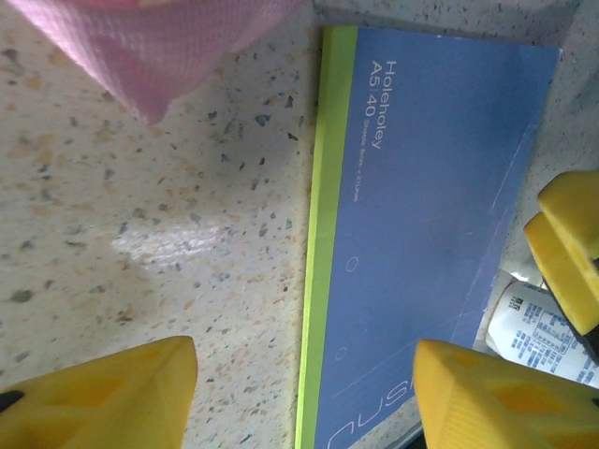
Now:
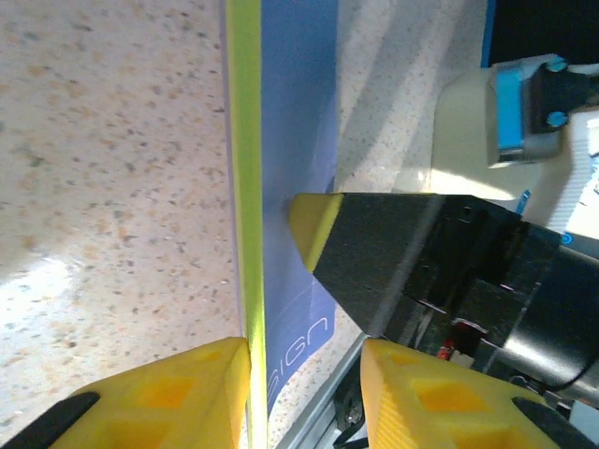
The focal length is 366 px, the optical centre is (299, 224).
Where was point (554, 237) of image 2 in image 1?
moved
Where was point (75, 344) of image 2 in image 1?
[287, 290]
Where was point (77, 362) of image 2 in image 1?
[280, 306]
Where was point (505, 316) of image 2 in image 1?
moved
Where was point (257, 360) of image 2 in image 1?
moved
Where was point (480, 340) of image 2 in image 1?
moved
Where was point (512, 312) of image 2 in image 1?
moved
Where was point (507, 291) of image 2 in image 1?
moved
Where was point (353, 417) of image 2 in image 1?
out of view
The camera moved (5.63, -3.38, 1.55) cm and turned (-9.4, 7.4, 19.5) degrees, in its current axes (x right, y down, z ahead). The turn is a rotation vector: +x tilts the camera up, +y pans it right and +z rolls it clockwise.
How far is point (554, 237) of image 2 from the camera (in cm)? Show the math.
Match in image 1: it moved, so can't triangulate
Depth by eye ≈ 11.7 cm
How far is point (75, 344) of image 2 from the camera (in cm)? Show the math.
Match in image 1: (287, 290)
Lens distortion: small
With the camera's turn undone = (287, 290) rotated by (9.4, -7.4, -19.5) degrees = (253, 239)
Disparity in x = 253 - 75 = 178 px
Pixels from centre = 253 - 299 = -46 px
Depth = (focal length · move right - pixels from centre · move ahead) / disparity = (366 · 5.63 - (-46) · 1.55) / 178 = (2060.58 - (-71.3)) / 178 = 2131.88 / 178 = 12.0 cm
